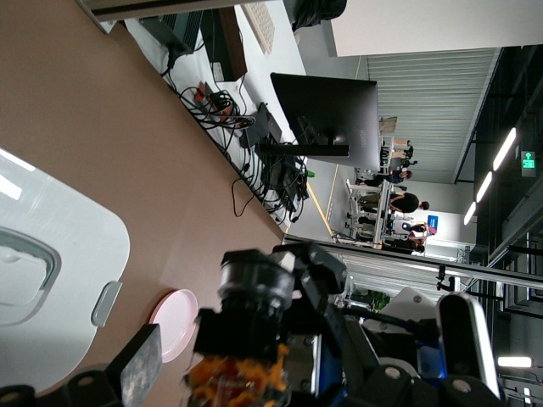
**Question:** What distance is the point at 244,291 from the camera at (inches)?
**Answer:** 6.5 in

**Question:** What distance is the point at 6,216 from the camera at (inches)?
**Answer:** 13.3 in

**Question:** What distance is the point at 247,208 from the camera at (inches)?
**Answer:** 45.9 in

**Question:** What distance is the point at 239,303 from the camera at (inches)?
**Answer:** 6.5 in

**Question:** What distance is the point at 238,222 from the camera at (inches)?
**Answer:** 44.3 in

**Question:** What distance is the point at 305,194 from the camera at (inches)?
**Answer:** 60.1 in

